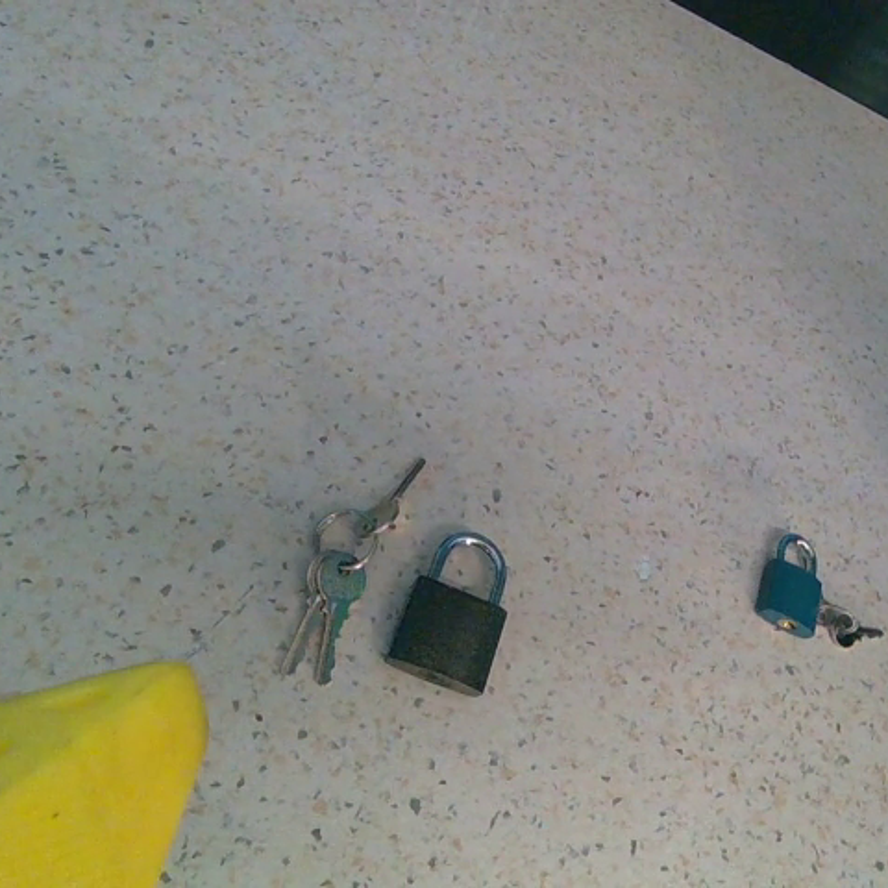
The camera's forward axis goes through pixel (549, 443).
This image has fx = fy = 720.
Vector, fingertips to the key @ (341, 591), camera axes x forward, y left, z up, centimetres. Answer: (13.0, 6.6, -1.2)
